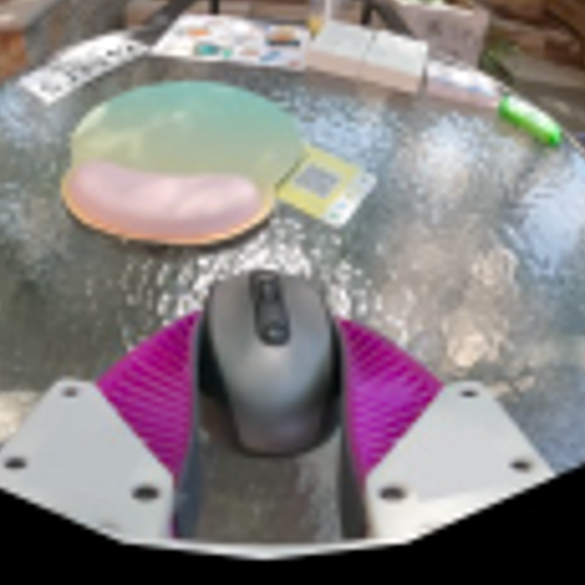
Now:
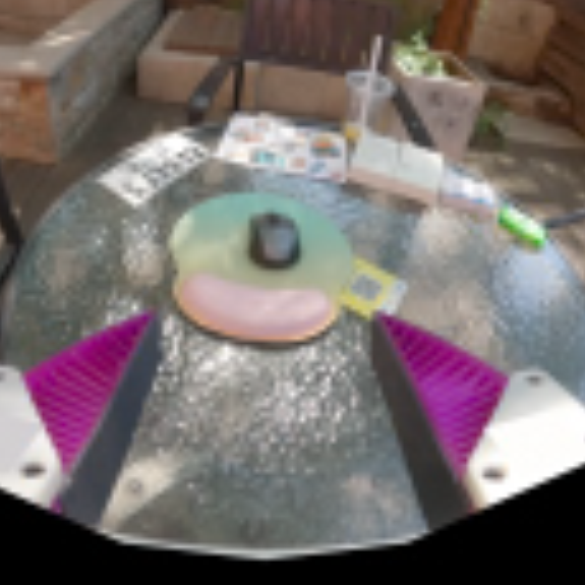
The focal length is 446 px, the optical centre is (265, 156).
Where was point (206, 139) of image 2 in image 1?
[145, 38]
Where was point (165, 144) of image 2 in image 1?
[97, 45]
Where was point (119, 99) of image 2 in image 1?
hidden
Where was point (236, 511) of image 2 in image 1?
hidden
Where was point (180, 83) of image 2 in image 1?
hidden
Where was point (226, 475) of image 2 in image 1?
hidden
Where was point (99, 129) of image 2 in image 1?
hidden
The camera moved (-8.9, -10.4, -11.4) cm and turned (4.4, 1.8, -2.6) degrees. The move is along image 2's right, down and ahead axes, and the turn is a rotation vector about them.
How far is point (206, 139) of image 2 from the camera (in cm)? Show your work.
Same point in image 1: (145, 38)
Lens distortion: too large to triangulate
Depth ≈ 73.8 cm
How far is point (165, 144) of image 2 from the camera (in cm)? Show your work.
Same point in image 1: (97, 45)
Lens distortion: too large to triangulate
Depth ≈ 70.9 cm
